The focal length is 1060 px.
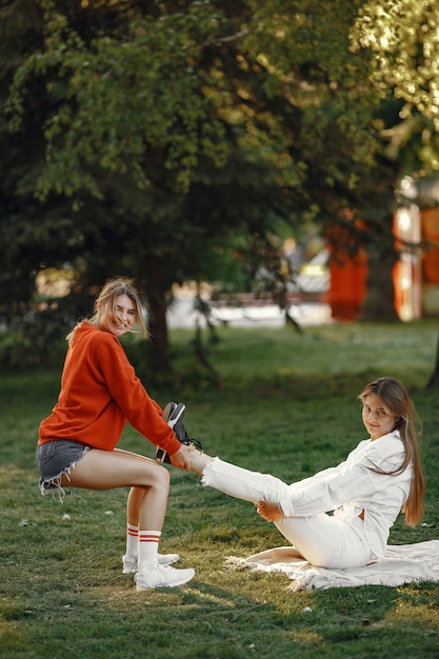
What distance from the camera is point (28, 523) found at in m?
7.30

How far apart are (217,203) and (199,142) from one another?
1391mm

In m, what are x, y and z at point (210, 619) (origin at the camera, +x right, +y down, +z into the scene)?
(-0.05, 1.39, 5.10)

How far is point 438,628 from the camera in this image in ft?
16.0

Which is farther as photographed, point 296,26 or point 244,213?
point 244,213

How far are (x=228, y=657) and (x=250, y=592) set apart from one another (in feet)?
3.05

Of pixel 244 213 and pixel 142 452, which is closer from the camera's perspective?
pixel 142 452

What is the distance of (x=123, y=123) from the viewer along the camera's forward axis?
1101 centimetres

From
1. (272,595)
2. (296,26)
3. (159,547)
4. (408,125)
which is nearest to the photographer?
(272,595)

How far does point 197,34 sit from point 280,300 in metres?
4.13

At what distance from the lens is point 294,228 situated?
14961 millimetres

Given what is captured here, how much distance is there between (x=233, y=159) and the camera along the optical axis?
503 inches

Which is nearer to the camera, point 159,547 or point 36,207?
point 159,547

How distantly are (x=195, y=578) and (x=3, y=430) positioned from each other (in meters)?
6.48

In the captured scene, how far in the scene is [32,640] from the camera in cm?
484

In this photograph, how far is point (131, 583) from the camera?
5809 mm

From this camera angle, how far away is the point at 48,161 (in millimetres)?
11352

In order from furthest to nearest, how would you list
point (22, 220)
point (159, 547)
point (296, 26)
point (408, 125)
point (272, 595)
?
point (408, 125)
point (22, 220)
point (296, 26)
point (159, 547)
point (272, 595)

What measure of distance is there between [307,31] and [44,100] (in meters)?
4.00

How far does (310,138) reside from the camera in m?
12.9

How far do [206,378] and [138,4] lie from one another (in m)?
5.13

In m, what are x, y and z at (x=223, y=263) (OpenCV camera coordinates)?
(0.09, -1.34, 21.56)

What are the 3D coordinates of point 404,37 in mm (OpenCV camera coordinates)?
(1764, -2781, 10094)
